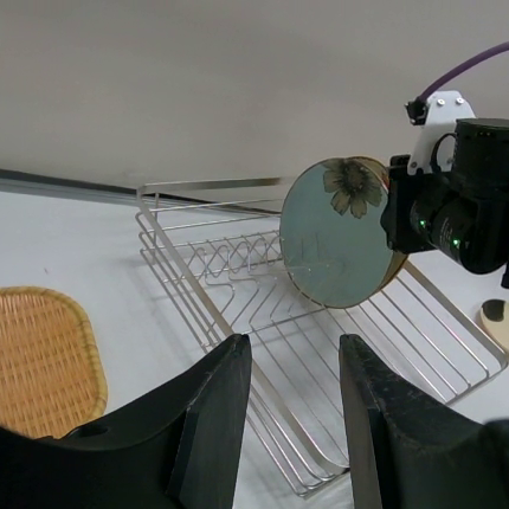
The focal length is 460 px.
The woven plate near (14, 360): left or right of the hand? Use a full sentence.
The woven plate near (14, 360) lies to the gripper's left.
